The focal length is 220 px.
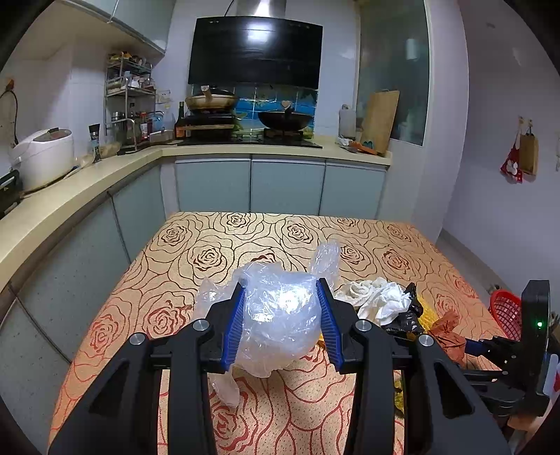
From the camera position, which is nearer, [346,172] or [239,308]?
[239,308]

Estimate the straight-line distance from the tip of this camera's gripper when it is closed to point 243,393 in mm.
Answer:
133

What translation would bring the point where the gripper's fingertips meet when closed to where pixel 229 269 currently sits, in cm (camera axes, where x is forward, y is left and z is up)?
(20.6, 8.0, -2.4)

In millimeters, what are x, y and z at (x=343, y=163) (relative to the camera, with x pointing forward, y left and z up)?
(1022, -321, 352)

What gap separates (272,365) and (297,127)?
1227 millimetres

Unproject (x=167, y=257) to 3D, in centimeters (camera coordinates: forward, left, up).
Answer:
(34.5, 19.9, -4.4)

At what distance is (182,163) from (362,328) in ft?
3.353

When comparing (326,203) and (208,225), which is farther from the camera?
(326,203)

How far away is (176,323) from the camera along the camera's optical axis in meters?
0.231

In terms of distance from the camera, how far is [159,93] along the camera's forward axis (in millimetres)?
1090

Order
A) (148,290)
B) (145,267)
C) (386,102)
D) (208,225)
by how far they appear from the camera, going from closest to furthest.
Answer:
(148,290), (145,267), (208,225), (386,102)

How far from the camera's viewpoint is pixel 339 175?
1.050 meters

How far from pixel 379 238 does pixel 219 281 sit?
0.361m

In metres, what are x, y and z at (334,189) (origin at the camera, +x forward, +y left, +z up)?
(1.084, -0.282, 0.223)

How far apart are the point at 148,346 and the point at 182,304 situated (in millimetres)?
222

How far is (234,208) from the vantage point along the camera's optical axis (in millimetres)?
1050

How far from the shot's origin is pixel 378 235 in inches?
18.78

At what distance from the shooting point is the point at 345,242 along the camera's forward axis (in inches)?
17.19

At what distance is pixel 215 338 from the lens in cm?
7.1

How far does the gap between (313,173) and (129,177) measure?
2.668 feet

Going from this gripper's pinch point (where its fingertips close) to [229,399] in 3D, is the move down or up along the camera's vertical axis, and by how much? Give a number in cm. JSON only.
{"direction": "down", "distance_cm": 9.9}

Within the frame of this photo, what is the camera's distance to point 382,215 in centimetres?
116.1

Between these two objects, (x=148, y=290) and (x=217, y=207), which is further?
(x=217, y=207)

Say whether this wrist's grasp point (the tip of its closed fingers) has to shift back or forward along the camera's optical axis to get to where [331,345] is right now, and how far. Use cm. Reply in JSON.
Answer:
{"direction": "back", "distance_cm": 5.4}

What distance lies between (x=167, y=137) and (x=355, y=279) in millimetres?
1244

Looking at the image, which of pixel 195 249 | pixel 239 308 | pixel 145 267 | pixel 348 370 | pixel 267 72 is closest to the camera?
pixel 348 370

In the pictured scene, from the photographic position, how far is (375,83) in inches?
41.72
